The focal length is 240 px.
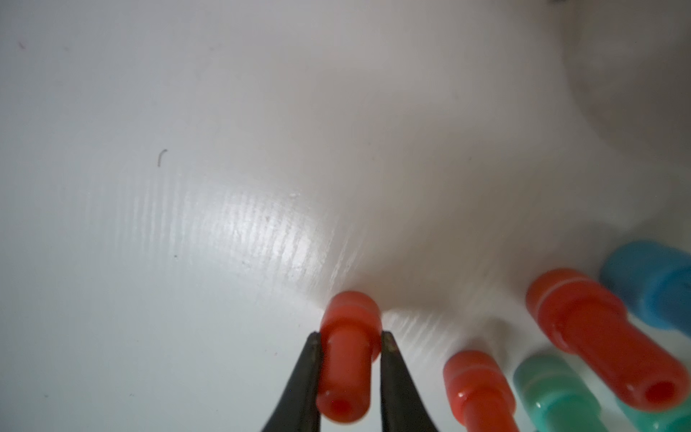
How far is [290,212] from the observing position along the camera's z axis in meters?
0.098

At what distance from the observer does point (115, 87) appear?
87mm

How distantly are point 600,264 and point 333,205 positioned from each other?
0.365 ft

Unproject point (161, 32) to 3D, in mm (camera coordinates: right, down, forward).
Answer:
(-64, -56, 81)

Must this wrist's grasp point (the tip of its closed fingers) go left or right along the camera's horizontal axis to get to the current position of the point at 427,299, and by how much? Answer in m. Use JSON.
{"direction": "right", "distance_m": 0.033}

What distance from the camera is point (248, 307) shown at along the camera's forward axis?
4.39 inches

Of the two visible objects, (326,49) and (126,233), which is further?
(126,233)

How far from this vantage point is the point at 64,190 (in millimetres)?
99

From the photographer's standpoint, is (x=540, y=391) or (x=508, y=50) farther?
(x=540, y=391)

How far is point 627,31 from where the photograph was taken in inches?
2.95

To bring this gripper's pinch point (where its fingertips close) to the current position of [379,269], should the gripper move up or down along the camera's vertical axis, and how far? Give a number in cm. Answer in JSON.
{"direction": "up", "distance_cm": 2.7}

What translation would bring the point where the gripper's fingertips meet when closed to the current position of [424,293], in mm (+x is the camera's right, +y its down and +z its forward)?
(32, -17, 13)

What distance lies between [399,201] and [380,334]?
0.049 meters

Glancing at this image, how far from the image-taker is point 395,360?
0.259 ft

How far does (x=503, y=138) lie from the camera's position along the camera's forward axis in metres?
0.087

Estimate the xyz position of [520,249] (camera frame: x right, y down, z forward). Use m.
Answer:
(0.069, 0.014, 0.099)

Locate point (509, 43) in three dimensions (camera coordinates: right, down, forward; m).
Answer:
(0.051, -0.051, 0.078)

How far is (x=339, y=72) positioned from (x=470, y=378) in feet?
0.410

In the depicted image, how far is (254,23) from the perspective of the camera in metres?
0.079

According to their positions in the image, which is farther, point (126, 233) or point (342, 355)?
point (126, 233)

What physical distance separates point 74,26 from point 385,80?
0.107 metres

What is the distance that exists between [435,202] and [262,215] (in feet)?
0.228

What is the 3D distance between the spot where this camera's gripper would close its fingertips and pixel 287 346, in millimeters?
40

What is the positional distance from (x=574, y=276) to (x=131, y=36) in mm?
179

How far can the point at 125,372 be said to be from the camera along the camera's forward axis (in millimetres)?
126
